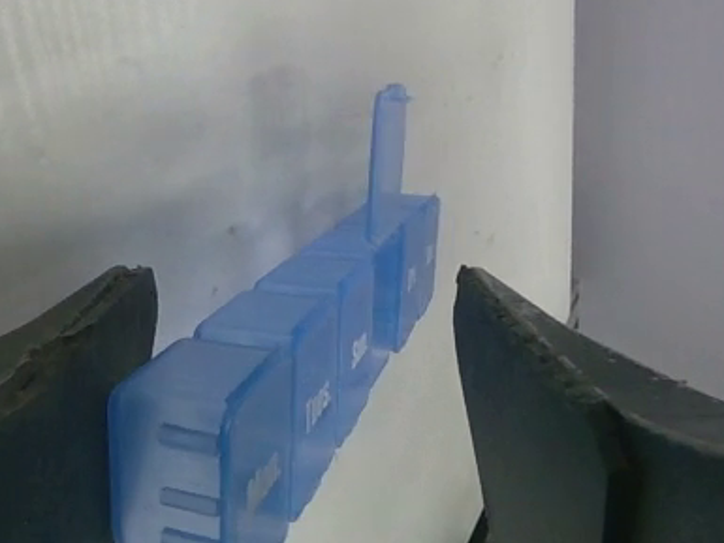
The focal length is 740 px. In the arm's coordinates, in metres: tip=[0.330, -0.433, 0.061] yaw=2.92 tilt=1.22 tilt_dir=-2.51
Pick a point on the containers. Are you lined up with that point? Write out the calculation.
Containers: pixel (301, 393)
Spot straight below the gripper: (157, 264)
Offset right in the picture ≈ -0.009 m, ignoring height (the point only appears right of the landing spot because of the viewpoint)
Offset up in the picture ≈ -0.019 m
Picture right, in the arm's axes = (cos(yaw), sin(yaw)) = (cos(2.92), sin(2.92)) = (-0.976, 0.220)
Picture up, in the arm's axes = (-sin(yaw), cos(yaw)) = (-0.220, -0.976)
Move = offset right × picture right + offset up × picture up = -0.009 × (-0.976, 0.220) + (-0.019) × (-0.220, -0.976) = (0.013, 0.017) m
Target = tip + move = (0.330, -0.433) + (0.013, 0.017) = (0.343, -0.416) m
Length of the move = √(0.013² + 0.017²) = 0.021 m
Lined up (within 0.02 m)? 0.021 ≥ 0.02, so no
